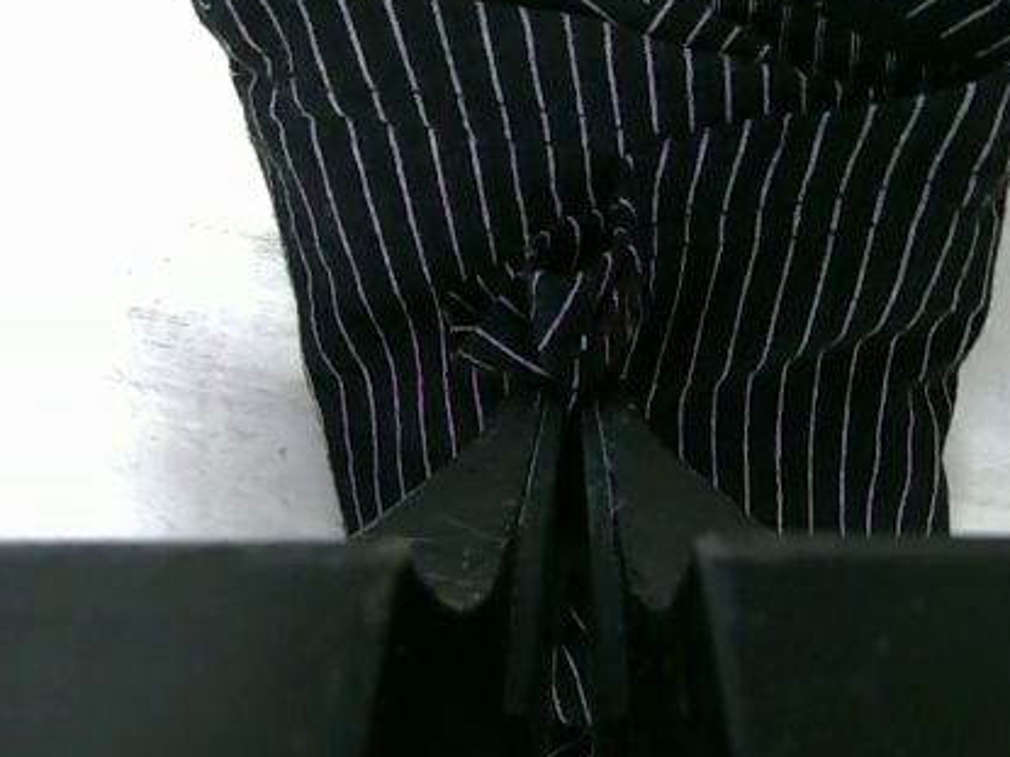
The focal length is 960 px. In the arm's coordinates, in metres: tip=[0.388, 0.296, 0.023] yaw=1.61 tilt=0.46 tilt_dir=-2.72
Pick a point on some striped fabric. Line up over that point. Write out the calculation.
Striped fabric: pixel (646, 110)
Where the gripper would land: (572, 325)
Gap right in the image ~ 0.013 m
Gap up in the image ~ 0.042 m
Image right, in the arm's axes = (cos(yaw), sin(yaw)) = (cos(1.61), sin(1.61)) = (-0.039, 0.999)
Image up, in the arm's axes = (-sin(yaw), cos(yaw)) = (-0.999, -0.039)
Move = gap right * image right + gap up * image up = 0.013 * (-0.039, 0.999) + 0.042 * (-0.999, -0.039) = (-0.042, 0.011) m
Target = tip + move = (0.388, 0.296) + (-0.042, 0.011) = (0.346, 0.307) m
Distance to move = sqrt((-0.042)**2 + 0.011**2) = 0.043 m
Lined up to begin with (within 0.02 m)? 0.043 >= 0.02, so no
